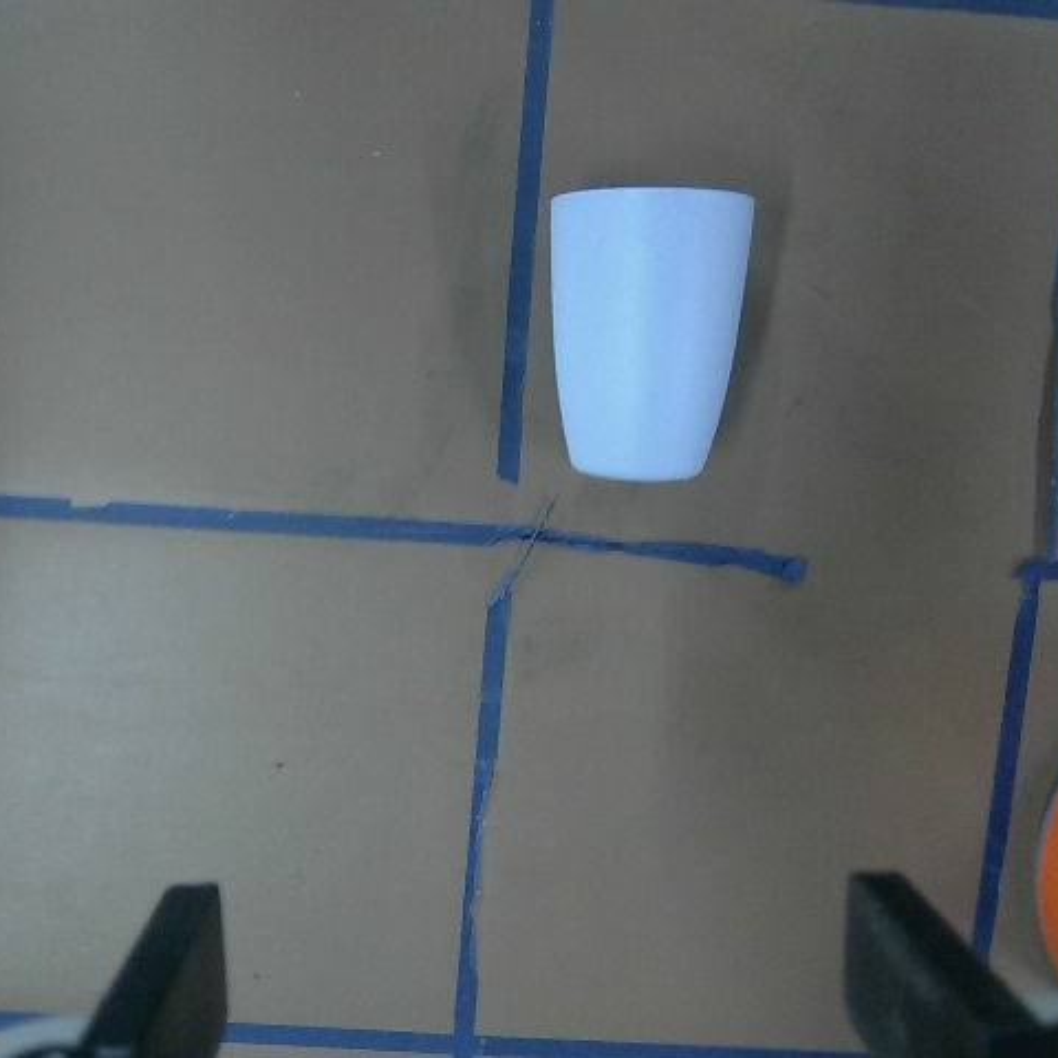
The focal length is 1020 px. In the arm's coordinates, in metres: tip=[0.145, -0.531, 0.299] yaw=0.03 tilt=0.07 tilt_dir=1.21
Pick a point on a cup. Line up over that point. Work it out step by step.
Cup: at (646, 258)
Going straight down, the gripper lands at: (467, 638)
Error right in the image ~ 0.065 m
Error up in the image ~ 0.148 m
Image right, in the arm's axes = (cos(yaw), sin(yaw)) = (cos(0.03), sin(0.03)) = (1.000, 0.030)
Image up, in the arm's axes = (-sin(yaw), cos(yaw)) = (-0.030, 1.000)
Move = error right * image right + error up * image up = 0.065 * (1.000, 0.030) + 0.148 * (-0.030, 1.000) = (0.061, 0.150) m
Target = tip + move = (0.145, -0.531) + (0.061, 0.150) = (0.206, -0.381) m
Length of the move = sqrt(0.061**2 + 0.150**2) = 0.162 m
Lined up before moving (within 0.02 m)? 0.162 >= 0.02, so no
